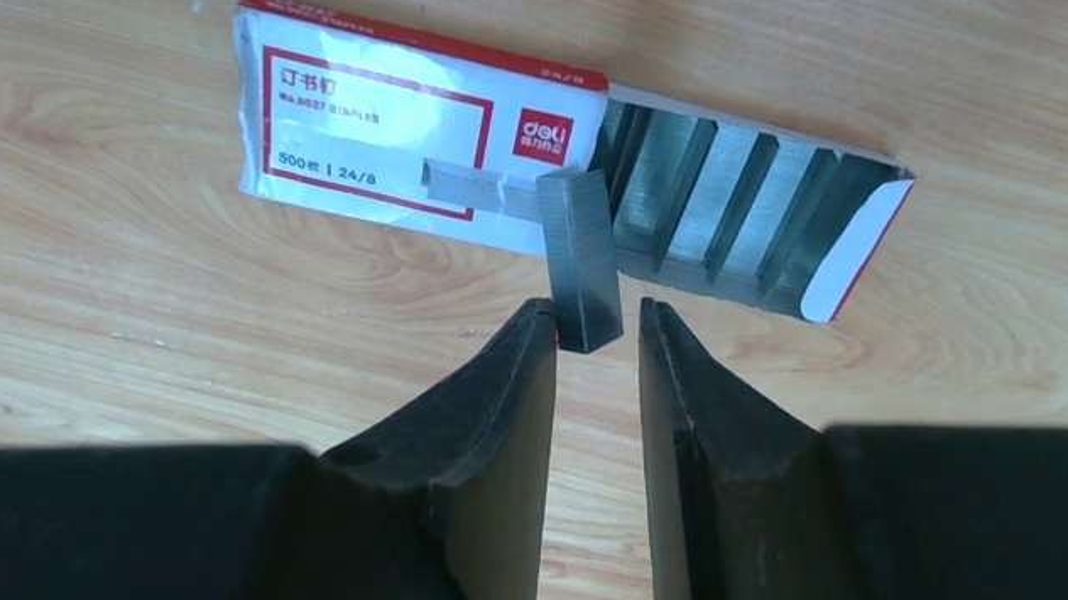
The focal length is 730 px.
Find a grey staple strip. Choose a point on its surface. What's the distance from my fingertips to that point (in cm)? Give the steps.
Where the fingertips would meet: at (567, 319), depth ≈ 14.9 cm
Grey staple strip: at (570, 193), depth ≈ 14.1 cm
Ahead = object depth − fingertip depth = 14.1 − 14.9 = -0.8 cm
Right of the fingertips ≈ 0.1 cm
Down from the fingertips ≈ -2.5 cm
Total distance = √(ahead² + right² + down²) = √((-0.8)² + 0.1² + (-2.5)²) = 2.6 cm
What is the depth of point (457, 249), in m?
0.166
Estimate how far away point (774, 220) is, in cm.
15.3
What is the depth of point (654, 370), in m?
0.104
